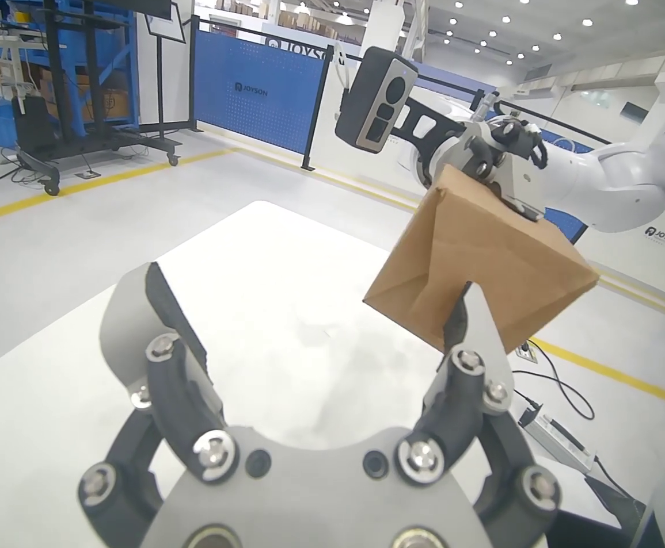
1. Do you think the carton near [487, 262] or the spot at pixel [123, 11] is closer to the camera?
the carton near [487, 262]
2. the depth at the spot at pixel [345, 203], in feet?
8.5 feet
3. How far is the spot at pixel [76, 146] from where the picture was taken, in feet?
5.6 feet
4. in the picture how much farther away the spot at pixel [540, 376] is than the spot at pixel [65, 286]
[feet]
1.2 feet
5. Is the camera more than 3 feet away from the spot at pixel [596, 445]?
yes
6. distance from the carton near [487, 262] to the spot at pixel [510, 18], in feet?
21.7 feet
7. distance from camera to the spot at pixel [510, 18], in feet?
14.0 feet
